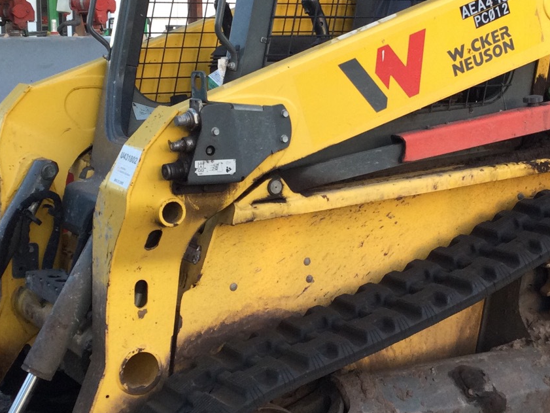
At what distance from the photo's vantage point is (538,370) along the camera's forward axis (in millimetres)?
3327

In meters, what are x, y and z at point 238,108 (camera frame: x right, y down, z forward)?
(-0.10, -0.28, 2.81)

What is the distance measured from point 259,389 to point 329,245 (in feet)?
2.04

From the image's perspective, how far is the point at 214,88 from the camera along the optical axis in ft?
9.53

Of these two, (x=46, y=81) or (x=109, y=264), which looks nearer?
(x=109, y=264)

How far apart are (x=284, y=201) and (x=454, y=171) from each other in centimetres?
66

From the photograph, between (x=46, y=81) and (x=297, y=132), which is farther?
(x=46, y=81)

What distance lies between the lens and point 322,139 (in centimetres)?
299

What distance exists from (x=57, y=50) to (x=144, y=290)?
4.38 meters

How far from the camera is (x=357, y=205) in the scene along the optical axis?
320 centimetres

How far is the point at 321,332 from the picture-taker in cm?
307

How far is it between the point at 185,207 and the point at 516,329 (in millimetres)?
1373

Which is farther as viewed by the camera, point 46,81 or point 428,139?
point 46,81

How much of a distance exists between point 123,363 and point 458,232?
1281 mm

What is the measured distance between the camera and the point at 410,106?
3.13 m

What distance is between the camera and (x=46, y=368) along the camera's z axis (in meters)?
3.03

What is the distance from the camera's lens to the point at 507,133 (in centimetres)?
337

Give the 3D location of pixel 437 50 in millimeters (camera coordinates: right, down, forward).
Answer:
(527, -506, 3132)

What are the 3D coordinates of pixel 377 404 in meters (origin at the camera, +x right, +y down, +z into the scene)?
(0.32, 0.61, 3.05)

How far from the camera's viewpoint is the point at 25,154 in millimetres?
4003

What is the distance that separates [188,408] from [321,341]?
17.3 inches
